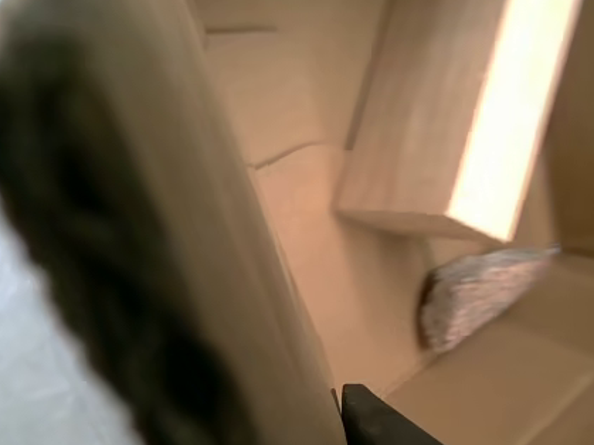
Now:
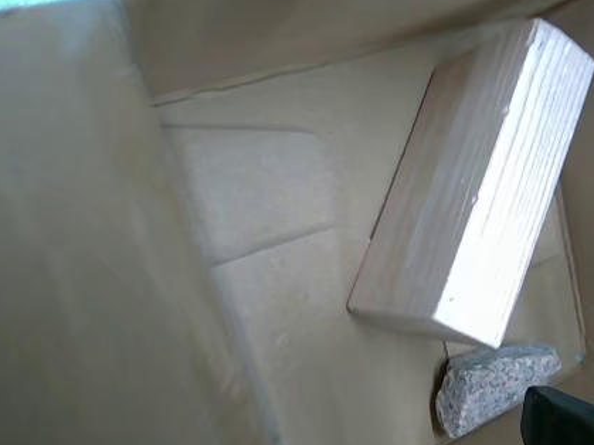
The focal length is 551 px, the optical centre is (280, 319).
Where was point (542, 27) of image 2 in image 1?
out of view
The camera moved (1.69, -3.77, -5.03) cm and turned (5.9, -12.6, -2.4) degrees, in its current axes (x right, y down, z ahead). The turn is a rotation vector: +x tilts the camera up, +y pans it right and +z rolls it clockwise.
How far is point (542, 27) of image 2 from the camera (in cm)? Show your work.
In image 1: out of view, so can't triangulate
Depth ≈ 21.6 cm
